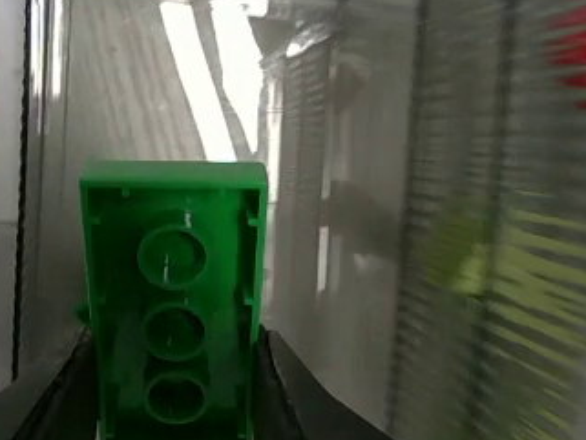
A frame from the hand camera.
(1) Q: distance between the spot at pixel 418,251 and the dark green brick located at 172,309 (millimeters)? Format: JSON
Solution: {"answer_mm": 104}
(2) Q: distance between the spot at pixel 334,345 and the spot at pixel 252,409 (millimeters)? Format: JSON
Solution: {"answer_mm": 144}
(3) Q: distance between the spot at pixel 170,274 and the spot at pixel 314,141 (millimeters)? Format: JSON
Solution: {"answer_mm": 156}
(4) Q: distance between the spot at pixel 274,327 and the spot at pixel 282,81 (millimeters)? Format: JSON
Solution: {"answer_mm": 94}
